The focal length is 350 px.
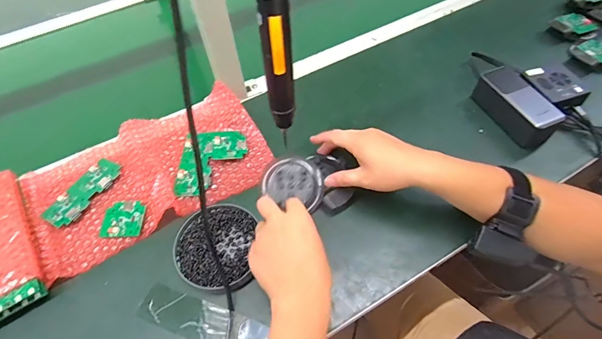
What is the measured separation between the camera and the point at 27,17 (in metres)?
1.058

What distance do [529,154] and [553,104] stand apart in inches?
3.16

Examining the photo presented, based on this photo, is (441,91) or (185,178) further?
(441,91)

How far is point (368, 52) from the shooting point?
2.156 ft

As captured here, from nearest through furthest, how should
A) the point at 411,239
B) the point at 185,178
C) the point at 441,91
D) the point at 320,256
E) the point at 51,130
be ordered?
the point at 320,256, the point at 411,239, the point at 185,178, the point at 441,91, the point at 51,130

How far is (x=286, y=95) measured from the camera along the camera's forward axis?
1.407 feet

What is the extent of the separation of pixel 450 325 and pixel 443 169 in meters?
0.276

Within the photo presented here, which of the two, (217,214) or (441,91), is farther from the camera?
(441,91)

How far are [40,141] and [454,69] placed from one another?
40.66 inches

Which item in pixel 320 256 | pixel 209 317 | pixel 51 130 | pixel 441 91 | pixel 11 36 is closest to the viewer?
pixel 320 256

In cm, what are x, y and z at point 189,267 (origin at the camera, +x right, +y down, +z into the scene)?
(-13.9, 12.2, 44.0)

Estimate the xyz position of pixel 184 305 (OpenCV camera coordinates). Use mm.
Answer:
(-144, 167, 435)

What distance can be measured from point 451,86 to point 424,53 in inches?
3.28

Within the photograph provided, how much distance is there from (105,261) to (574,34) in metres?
0.887

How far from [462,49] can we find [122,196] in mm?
633

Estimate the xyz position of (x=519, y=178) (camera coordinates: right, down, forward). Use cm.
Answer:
(25.8, 1.0, 41.8)

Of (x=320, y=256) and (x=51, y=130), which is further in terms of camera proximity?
(x=51, y=130)

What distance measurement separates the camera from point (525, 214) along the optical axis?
1.313 ft

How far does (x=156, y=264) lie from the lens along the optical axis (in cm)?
46.4

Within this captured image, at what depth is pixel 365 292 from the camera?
0.433m

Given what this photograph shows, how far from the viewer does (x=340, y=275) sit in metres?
0.446

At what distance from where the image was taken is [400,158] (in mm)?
427

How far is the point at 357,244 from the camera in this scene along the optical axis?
466 millimetres
